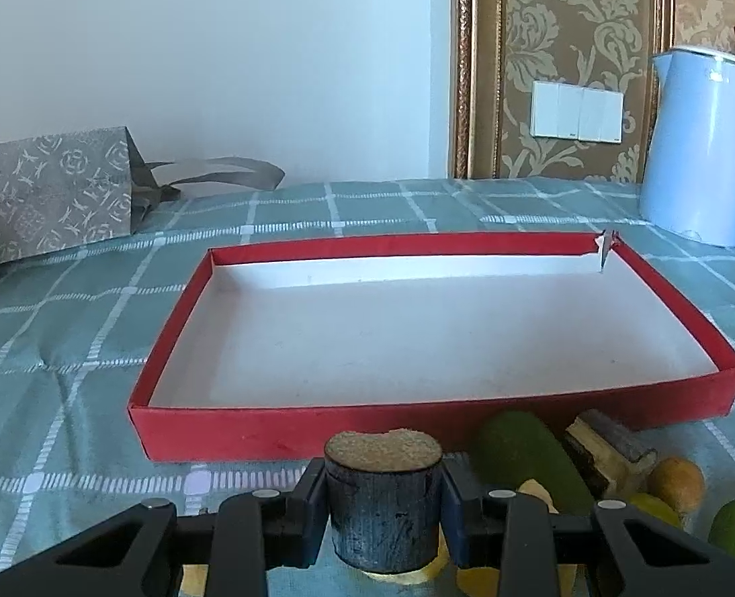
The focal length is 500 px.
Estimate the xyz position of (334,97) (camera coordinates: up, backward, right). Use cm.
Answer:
(31.7, -75.0, -5.3)

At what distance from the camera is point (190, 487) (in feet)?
0.67

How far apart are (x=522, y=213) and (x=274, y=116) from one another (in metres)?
0.42

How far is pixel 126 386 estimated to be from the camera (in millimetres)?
269

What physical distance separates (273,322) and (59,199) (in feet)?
1.03

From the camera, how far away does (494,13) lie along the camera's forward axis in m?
0.63

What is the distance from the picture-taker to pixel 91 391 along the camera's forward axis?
0.866 ft

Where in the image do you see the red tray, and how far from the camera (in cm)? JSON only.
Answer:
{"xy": [281, 434], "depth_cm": 20.6}

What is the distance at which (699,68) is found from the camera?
43.7 cm

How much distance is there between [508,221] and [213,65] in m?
0.51

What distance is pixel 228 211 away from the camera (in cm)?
55.4

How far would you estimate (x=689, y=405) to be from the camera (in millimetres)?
219

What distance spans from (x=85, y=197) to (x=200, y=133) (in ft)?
1.03

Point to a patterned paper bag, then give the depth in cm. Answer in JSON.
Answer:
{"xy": [26, 192], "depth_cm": 43.8}

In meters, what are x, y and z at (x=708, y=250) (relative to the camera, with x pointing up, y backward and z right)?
(0.063, -0.470, 0.380)

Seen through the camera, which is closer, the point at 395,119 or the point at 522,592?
the point at 522,592

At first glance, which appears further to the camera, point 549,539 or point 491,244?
point 491,244

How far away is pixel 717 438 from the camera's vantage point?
0.713ft

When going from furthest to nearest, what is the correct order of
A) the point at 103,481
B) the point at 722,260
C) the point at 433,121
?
the point at 433,121, the point at 722,260, the point at 103,481

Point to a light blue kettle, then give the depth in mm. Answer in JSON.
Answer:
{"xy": [718, 145], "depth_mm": 457}
